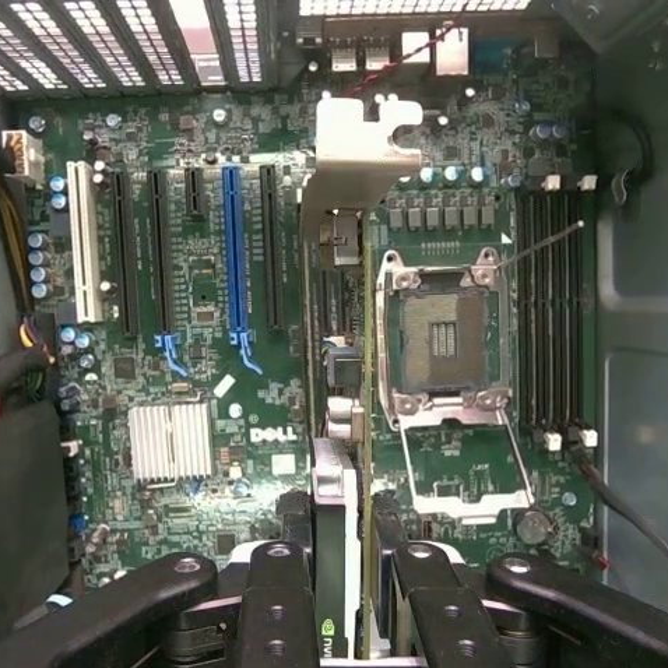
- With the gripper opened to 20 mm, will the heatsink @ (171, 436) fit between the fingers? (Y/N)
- N.
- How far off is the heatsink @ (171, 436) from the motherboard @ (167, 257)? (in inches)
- Roughly 3.9 in.
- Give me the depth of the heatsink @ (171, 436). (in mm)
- Roughly 308 mm.
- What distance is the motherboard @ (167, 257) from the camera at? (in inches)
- Roughly 12.0 in.
